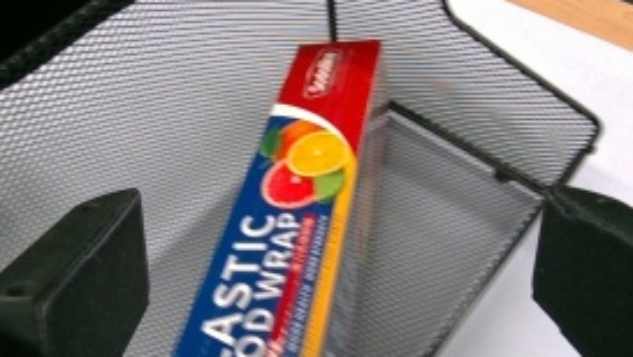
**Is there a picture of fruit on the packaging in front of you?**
Yes, cut citrus fruit is pictured on it.

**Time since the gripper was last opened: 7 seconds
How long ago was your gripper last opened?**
7 seconds ago

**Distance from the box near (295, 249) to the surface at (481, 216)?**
6.0 inches

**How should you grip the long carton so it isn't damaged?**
Close the jaws gently across its narrow sides so the cardboard isn't crushed.

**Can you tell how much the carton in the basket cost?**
No, I can't tell its price from this photo.

